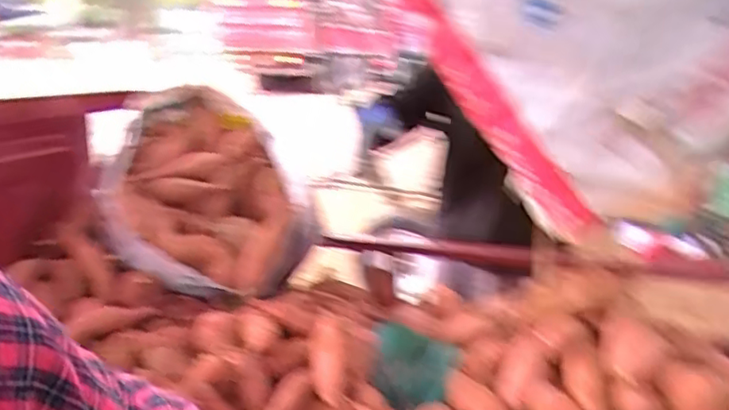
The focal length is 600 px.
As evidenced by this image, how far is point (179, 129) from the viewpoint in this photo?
1.086m

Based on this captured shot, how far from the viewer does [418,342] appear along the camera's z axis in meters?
0.859

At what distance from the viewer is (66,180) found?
105.4 cm

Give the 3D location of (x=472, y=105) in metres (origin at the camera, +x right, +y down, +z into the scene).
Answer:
(0.137, -0.126, 0.761)

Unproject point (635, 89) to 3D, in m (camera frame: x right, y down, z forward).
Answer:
(0.310, -0.132, 0.692)

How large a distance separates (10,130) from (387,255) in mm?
753

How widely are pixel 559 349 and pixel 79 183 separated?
83.3 centimetres

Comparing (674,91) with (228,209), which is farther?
(228,209)

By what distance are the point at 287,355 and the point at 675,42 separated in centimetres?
60.6

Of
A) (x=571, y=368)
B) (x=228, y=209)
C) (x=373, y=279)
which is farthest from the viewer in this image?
(x=373, y=279)

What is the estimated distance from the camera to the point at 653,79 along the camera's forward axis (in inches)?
26.31

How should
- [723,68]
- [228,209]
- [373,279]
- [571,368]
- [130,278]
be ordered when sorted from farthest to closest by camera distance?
[373,279] → [228,209] → [130,278] → [571,368] → [723,68]

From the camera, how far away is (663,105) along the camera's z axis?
2.403 feet

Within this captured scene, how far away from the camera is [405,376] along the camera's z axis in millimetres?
810

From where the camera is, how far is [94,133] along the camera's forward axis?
107.1cm

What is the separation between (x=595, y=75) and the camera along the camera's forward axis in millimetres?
656

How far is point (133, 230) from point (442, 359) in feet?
1.613

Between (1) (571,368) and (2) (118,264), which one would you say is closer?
(1) (571,368)

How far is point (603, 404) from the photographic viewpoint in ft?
2.424

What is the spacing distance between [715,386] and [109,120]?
0.995 m

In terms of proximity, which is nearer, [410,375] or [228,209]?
[410,375]

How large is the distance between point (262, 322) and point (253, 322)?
12 mm

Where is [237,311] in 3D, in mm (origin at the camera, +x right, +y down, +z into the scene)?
(-185, 155, 877)
